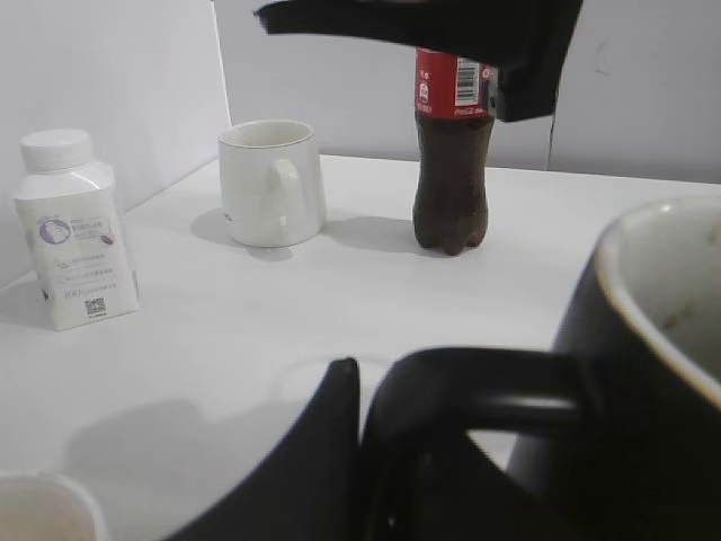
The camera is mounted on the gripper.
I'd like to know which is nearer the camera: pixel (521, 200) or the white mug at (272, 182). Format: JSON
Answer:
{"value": "white mug at (272, 182)"}
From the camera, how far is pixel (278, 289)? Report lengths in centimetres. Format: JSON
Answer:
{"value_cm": 41.7}
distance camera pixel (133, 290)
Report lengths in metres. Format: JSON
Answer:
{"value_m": 0.391}
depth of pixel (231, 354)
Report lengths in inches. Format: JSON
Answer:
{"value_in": 13.7}
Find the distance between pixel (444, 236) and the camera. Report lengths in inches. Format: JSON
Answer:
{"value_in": 17.6}
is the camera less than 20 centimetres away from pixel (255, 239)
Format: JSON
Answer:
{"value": false}
